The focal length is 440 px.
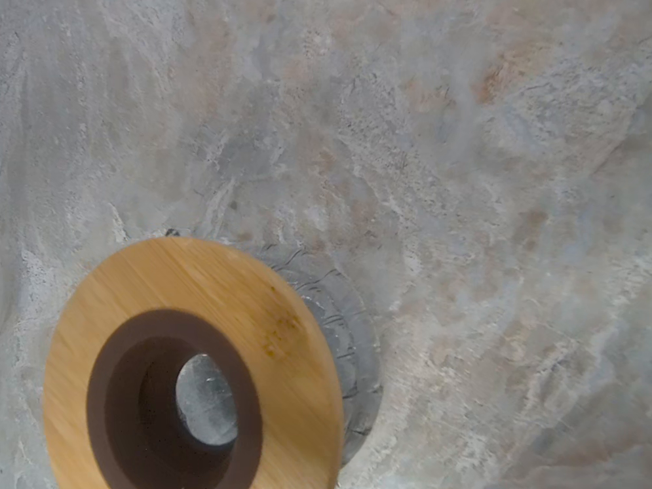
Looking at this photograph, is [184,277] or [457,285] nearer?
[184,277]

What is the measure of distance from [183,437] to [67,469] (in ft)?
0.121

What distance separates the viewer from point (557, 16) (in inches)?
8.05

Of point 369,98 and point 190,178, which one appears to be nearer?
point 369,98

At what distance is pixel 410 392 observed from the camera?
209mm

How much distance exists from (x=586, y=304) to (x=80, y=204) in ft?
0.922

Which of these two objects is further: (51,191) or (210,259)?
(51,191)

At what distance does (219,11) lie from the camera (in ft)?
0.828

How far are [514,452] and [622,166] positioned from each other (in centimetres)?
12.1

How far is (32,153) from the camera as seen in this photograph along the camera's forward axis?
0.941 ft

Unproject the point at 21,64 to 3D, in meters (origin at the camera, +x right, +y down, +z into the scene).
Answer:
(-0.208, -0.114, 0.294)

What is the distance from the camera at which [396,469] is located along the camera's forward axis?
0.680ft

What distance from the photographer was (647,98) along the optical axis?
193mm

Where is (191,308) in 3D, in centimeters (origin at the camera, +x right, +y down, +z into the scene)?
(-3.9, 1.8, 12.2)

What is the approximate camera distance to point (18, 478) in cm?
27.3

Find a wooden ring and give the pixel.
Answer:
(191, 415)

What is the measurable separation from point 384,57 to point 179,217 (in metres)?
0.136

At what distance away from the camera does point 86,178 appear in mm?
272
